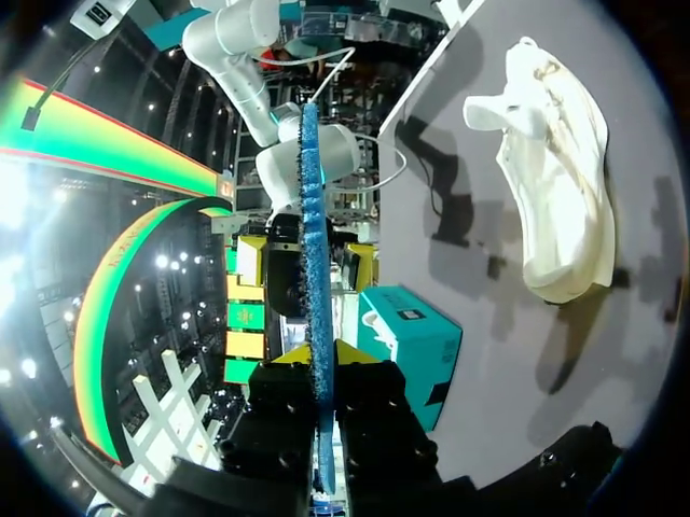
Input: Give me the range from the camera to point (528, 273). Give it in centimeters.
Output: 13.7
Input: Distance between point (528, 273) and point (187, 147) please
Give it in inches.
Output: 251.1
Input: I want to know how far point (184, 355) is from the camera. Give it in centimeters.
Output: 473.8
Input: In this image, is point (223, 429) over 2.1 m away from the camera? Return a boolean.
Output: True
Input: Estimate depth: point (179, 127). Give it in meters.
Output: 3.920
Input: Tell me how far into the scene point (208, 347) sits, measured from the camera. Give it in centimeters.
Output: 576.2
